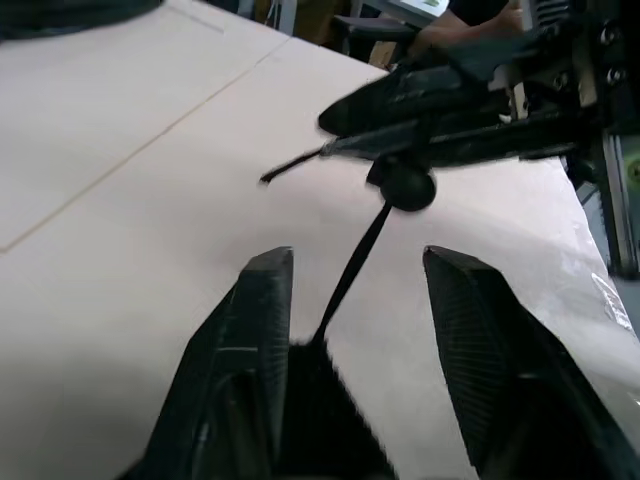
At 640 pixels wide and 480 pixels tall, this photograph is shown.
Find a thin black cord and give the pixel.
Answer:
(360, 251)

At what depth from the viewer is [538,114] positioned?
0.121 meters

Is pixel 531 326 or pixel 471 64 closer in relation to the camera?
pixel 531 326

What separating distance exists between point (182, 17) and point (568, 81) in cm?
53.1

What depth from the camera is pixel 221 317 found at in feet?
0.228

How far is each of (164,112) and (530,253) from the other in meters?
0.331

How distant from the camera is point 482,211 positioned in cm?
35.2

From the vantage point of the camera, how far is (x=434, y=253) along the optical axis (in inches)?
4.71

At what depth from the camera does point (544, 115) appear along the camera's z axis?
0.120 metres

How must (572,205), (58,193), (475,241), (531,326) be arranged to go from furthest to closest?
1. (572,205)
2. (475,241)
3. (58,193)
4. (531,326)

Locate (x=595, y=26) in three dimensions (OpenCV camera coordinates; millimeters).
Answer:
(76, -59, 107)

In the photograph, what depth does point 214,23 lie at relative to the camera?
530mm

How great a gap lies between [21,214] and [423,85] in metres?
0.223

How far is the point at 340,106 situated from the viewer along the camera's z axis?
122 millimetres

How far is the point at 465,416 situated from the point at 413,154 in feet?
0.248

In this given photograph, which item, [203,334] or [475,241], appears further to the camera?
[475,241]

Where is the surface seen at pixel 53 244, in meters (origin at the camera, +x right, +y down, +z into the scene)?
(-0.142, 0.002, 0.208)

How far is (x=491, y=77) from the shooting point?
0.116m
